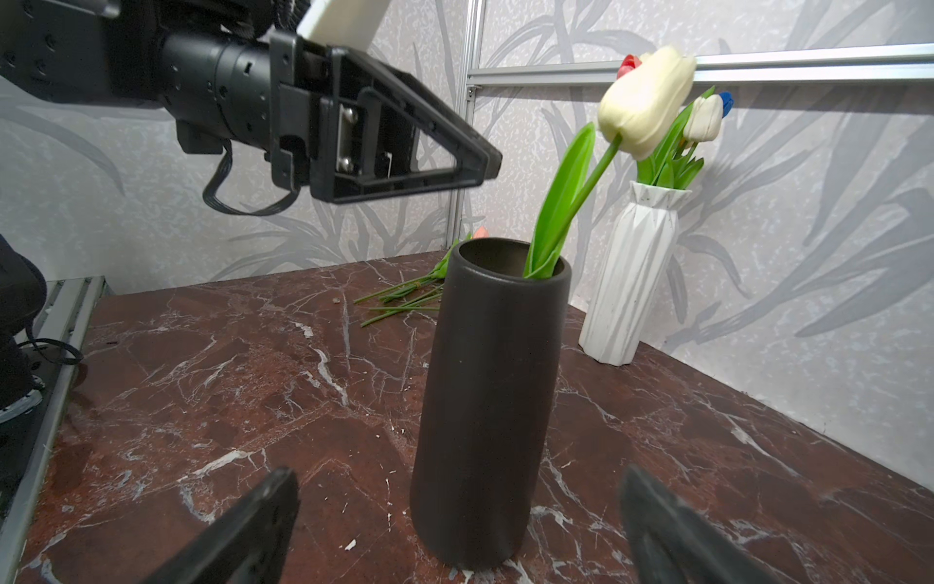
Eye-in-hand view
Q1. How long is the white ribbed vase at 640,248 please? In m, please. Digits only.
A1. 0.238

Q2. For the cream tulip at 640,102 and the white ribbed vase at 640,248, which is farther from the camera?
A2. white ribbed vase

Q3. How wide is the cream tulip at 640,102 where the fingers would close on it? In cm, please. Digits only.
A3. 3.1

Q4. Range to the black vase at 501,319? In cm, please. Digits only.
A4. 17.0

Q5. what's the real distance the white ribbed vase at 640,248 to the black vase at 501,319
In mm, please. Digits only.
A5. 344

